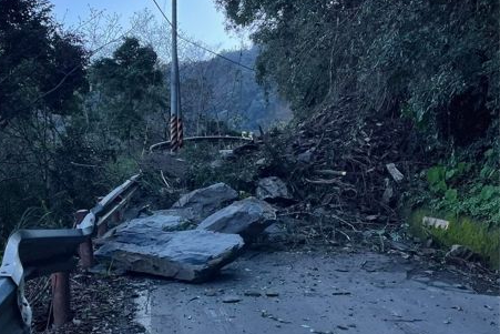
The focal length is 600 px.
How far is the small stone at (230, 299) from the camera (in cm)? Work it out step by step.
Opposite edges: (222, 299), (241, 299)
Actual size ≈ 18.9 cm
Apparent size = 241 - 222 = 19 px
Distance from the camera = focal length × actual size / apparent size = 600 × 18.9 / 19 = 596.8 cm
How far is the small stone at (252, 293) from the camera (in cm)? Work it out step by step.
Opposite edges: (243, 293), (262, 294)
Actual size ≈ 19.1 cm
Apparent size = √((262 - 243)² + (294 - 293)²) = 19 px
Distance from the camera = focal length × actual size / apparent size = 600 × 19.1 / 19 = 603.2 cm
